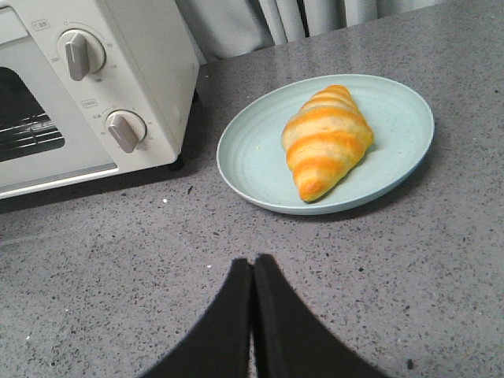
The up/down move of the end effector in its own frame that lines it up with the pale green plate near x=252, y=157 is 1.9 inches down.
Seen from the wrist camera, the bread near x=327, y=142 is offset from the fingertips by 2.5 inches right.
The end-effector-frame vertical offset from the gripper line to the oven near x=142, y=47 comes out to 2.4 inches up.
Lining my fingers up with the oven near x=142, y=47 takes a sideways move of 4.0 inches left.
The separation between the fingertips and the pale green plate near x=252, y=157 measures 11.4 inches.
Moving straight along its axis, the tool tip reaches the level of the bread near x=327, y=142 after 8.7 inches.
